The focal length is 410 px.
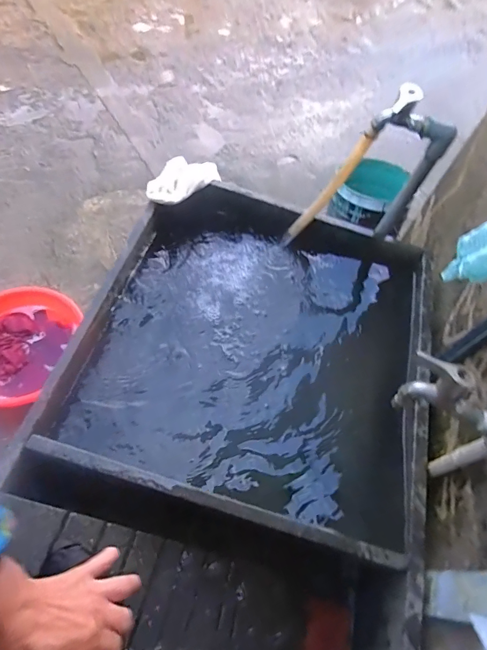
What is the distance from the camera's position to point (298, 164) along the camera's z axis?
1.797 metres

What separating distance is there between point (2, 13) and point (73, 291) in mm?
1656

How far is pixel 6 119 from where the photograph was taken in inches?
66.10

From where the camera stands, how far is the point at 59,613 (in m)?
0.377

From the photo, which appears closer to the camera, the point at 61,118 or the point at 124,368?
the point at 124,368

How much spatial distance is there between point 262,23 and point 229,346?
218.1 cm

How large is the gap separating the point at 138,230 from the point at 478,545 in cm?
66.2

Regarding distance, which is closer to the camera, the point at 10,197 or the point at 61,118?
the point at 10,197

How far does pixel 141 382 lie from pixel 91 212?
111.3 cm

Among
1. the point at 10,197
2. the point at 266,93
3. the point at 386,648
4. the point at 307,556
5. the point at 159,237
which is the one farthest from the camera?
the point at 266,93

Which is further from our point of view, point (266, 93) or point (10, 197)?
point (266, 93)

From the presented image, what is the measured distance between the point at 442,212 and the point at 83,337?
76.7 cm

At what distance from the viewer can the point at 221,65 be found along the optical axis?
2012 millimetres

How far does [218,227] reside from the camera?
2.680 ft

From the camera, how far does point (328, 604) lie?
61.8cm

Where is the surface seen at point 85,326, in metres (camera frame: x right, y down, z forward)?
(-0.241, 0.003, 0.625)

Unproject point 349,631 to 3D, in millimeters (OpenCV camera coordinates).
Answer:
(156, 451, 605)

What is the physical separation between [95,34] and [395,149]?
1634 millimetres

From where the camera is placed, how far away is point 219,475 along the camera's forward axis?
567mm

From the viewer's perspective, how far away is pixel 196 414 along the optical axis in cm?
61.5

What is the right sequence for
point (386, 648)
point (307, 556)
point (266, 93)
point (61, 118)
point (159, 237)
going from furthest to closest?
point (266, 93), point (61, 118), point (159, 237), point (307, 556), point (386, 648)

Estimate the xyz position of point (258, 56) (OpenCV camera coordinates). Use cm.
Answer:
(7.2, -130.9, 200.3)

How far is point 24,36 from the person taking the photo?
1.963 m
